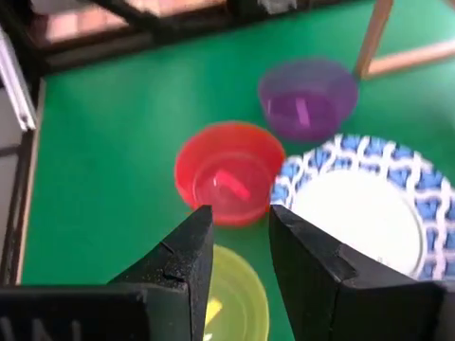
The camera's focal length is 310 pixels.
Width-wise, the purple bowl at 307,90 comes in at 113 millimeters.
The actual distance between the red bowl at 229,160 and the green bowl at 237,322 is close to 177 millimeters.
